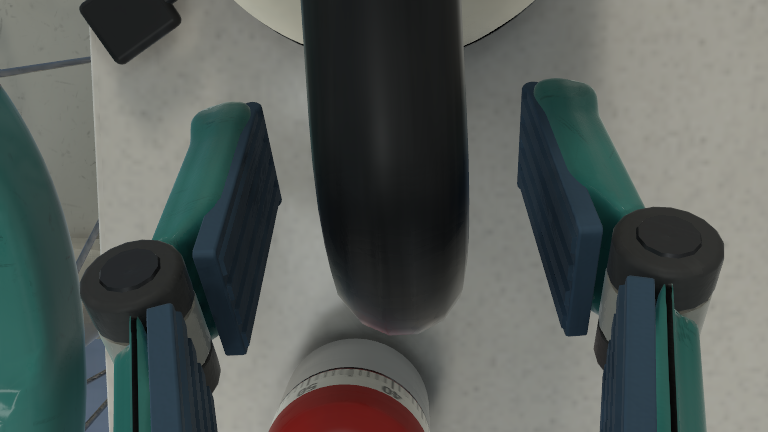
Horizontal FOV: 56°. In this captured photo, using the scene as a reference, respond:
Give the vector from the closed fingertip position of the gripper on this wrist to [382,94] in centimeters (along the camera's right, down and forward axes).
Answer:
(-0.2, -1.0, -3.9)

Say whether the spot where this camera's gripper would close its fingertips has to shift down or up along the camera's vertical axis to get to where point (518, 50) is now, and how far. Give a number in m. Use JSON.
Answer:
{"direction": "up", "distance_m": 0.058}

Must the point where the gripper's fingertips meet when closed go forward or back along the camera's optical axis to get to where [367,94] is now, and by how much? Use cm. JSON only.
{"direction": "back", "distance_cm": 3.9}

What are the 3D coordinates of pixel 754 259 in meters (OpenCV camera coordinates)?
(0.151, 0.018, 0.293)

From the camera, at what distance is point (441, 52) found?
10.0 cm

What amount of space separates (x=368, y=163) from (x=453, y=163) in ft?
0.042

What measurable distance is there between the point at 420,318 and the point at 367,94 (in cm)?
4.1

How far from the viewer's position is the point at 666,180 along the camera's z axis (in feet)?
0.946

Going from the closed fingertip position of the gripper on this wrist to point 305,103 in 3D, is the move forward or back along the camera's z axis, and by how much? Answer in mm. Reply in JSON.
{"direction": "forward", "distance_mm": 151}

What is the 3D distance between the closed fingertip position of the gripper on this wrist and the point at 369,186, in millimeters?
37

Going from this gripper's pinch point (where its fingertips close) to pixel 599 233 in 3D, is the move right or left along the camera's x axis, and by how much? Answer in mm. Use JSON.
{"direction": "right", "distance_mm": 29}

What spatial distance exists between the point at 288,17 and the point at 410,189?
12.0 centimetres

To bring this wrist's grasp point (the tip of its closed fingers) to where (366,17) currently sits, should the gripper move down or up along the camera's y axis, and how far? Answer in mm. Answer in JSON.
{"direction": "up", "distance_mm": 20}

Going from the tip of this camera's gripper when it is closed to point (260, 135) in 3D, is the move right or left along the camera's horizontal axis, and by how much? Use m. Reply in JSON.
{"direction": "left", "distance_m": 0.026}

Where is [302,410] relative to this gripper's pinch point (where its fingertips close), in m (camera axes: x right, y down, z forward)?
(-0.031, 0.075, 0.114)

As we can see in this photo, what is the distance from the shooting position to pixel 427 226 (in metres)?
0.104

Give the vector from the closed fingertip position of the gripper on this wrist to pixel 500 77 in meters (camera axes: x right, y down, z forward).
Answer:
(0.044, -0.048, 0.147)

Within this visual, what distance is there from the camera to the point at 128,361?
0.325 ft

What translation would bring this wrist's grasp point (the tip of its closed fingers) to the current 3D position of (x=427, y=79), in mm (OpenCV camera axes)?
(4, -12, -38)

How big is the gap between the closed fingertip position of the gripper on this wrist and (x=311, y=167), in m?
0.160
